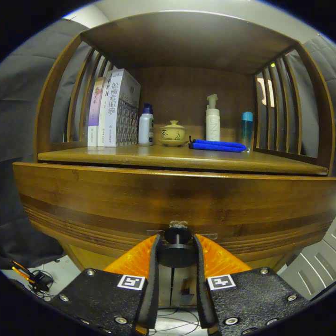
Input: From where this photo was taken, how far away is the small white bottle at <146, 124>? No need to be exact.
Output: The small white bottle at <146, 124> has a depth from the camera of 40 cm.
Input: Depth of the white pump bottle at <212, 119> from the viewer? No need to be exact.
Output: Relative to the camera, the white pump bottle at <212, 119> sits at a depth of 42 cm.
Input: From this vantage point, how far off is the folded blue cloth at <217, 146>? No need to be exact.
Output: Measured from the camera, the folded blue cloth at <217, 146> is 36 cm away.
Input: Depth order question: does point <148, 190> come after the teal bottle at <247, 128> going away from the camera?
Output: no
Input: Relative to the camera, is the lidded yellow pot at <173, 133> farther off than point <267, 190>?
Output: yes
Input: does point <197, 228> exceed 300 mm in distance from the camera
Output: no
